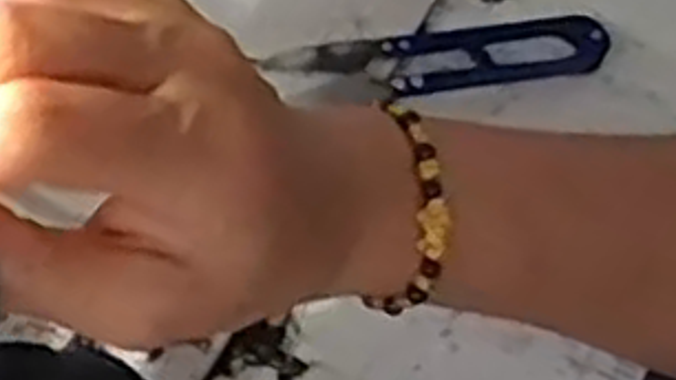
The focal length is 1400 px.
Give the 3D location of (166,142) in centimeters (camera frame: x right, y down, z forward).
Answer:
(-3.0, -0.8, 24.4)

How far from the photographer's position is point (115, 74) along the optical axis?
24.7 centimetres

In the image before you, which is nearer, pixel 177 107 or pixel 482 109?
pixel 177 107

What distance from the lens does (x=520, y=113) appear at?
1.540 ft

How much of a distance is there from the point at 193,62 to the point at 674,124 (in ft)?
0.834

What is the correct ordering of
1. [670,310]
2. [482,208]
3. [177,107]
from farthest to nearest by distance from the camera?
1. [670,310]
2. [482,208]
3. [177,107]

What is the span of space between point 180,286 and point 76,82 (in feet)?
0.168

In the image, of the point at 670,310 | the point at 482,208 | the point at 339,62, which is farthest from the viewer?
the point at 339,62

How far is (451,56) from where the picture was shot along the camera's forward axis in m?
0.468

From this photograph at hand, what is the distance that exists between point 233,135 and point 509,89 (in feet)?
0.745

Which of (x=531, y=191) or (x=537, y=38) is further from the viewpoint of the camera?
(x=537, y=38)

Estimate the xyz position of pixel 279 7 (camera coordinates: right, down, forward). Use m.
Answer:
(-0.020, -0.062, 0.471)

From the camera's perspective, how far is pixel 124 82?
0.812 ft

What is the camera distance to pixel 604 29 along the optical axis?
0.475 meters

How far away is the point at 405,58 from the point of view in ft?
1.534

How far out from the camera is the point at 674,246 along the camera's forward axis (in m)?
0.366

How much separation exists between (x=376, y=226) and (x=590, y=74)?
0.577ft

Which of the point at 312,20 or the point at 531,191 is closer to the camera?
the point at 531,191

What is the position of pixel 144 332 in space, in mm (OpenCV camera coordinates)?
(-37, 28, 272)

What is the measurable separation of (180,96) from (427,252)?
0.096 metres

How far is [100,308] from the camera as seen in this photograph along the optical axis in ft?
0.873

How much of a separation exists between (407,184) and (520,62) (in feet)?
0.503

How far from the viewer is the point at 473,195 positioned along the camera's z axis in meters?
0.339
